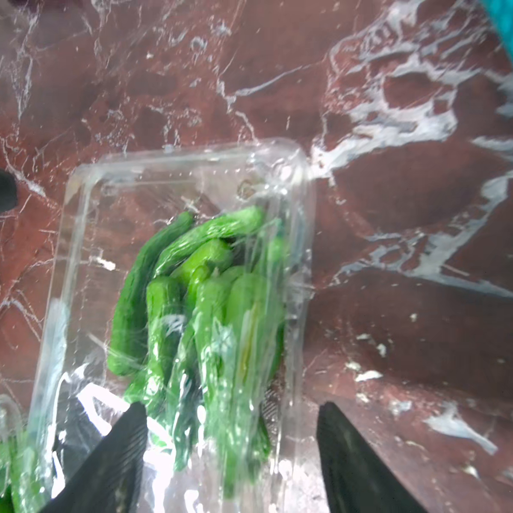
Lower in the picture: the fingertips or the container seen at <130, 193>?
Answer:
the fingertips
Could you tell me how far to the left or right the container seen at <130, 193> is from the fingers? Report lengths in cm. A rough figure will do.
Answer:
left 8 cm
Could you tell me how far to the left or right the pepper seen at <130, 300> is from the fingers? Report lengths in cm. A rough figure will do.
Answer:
left 6 cm
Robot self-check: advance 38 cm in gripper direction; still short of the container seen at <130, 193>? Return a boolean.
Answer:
false
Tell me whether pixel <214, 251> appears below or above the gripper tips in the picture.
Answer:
above
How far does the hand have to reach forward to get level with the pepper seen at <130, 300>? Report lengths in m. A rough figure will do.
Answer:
0.07 m
